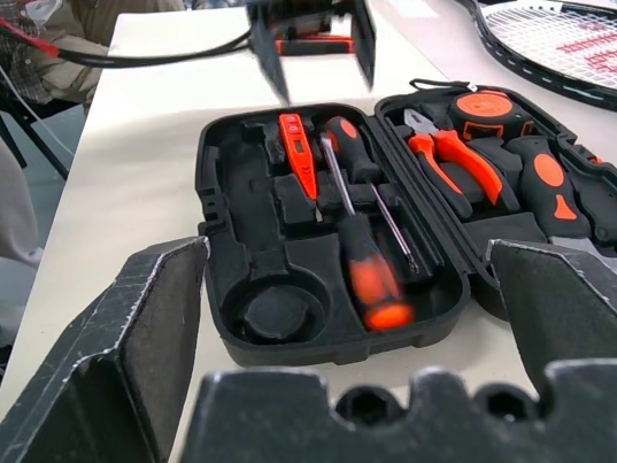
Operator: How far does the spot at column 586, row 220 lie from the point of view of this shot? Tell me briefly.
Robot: Around 28.3 cm.
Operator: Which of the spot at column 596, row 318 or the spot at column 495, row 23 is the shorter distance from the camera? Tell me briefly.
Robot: The spot at column 596, row 318, I think.
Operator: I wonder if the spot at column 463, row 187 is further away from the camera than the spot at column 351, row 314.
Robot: Yes.
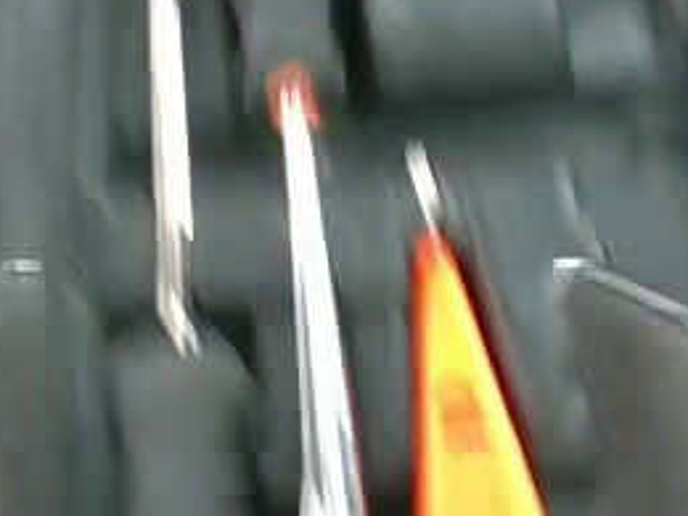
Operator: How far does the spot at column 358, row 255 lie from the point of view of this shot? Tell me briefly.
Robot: Around 17.0 cm.
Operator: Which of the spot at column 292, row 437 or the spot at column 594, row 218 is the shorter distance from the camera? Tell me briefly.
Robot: The spot at column 292, row 437, I think.
